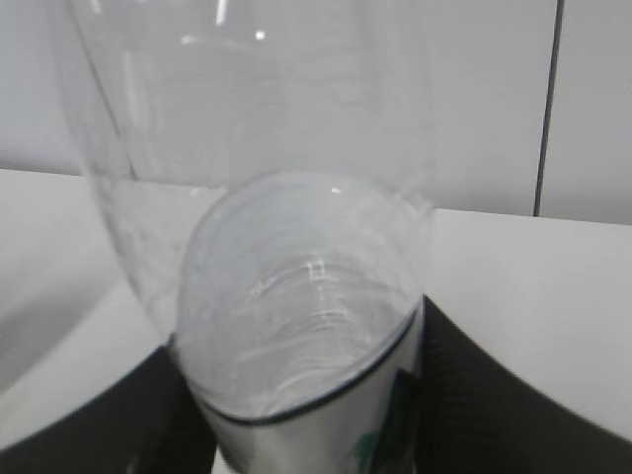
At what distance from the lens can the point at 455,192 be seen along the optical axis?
0.401 meters

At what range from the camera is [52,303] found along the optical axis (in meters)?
0.373

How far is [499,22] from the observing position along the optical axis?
31.3cm

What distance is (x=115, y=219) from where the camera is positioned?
447 mm

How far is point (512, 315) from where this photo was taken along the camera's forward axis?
29.1 centimetres

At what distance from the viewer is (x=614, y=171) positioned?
34.8cm

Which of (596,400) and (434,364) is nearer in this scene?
(434,364)

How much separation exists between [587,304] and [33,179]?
0.578 m

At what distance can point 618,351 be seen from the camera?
0.259m

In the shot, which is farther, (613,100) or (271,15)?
(271,15)

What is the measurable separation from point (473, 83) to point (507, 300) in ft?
0.498

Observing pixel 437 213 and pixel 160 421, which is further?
pixel 437 213

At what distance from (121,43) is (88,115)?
0.097 metres

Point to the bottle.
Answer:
(297,297)

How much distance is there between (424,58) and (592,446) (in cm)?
32.2

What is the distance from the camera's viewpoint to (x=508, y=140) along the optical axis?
0.359m

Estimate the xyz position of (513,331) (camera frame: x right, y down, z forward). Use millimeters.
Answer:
(112, 65, 281)

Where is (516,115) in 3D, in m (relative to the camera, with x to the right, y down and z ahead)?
(0.141, -0.074, 0.346)
